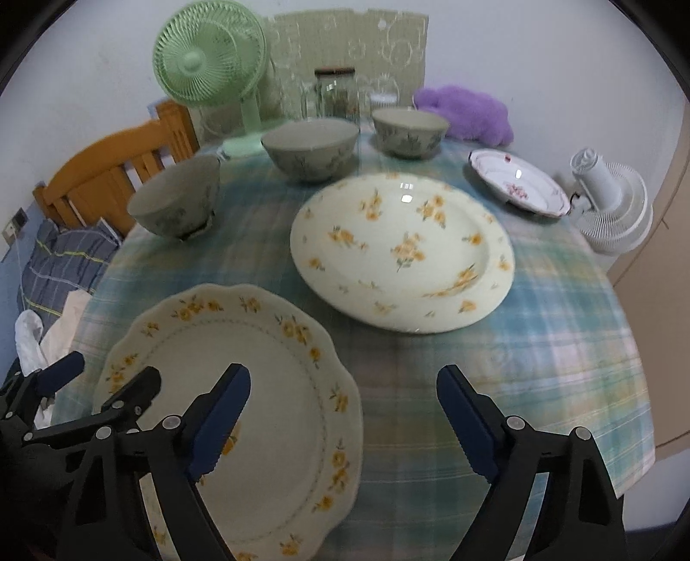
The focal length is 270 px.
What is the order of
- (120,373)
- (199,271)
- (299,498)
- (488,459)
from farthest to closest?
(199,271), (120,373), (299,498), (488,459)

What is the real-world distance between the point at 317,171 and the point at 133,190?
74.1 centimetres

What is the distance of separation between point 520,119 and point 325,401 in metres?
0.73

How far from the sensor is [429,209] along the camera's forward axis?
0.27m

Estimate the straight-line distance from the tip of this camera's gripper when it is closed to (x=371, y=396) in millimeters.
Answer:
61

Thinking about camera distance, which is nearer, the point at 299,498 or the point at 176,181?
the point at 299,498

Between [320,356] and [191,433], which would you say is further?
[320,356]

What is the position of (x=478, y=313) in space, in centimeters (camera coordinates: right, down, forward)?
(9.7, 1.3, 17.4)

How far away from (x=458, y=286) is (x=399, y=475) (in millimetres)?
152

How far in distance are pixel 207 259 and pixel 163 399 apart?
0.509 feet

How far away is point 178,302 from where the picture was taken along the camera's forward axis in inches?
7.35

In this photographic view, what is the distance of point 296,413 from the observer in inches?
6.20

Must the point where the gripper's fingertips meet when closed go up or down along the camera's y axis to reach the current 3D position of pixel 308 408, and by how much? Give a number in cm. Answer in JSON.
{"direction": "down", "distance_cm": 3.5}

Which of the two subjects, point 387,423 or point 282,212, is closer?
point 387,423

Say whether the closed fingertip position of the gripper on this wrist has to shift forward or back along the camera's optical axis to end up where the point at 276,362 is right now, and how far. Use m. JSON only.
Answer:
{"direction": "forward", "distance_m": 0.049}

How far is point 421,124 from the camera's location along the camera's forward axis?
1.208 feet

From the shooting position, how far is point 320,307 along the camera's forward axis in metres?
0.22

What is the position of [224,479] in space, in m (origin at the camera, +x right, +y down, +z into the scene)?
(-0.080, 0.123, 0.134)

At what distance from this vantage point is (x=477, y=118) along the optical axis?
39.5cm

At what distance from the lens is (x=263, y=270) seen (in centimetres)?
24.6

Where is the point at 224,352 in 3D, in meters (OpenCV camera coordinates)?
(-0.091, 0.043, 0.185)

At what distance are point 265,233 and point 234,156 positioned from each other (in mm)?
260

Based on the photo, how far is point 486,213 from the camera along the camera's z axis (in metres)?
0.24

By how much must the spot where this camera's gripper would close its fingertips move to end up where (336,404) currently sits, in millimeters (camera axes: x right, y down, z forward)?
(-5, 28, 18)

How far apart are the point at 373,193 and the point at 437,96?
361 mm

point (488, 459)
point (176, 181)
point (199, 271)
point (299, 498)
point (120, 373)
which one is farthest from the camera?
point (176, 181)

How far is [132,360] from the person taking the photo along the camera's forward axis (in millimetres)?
165
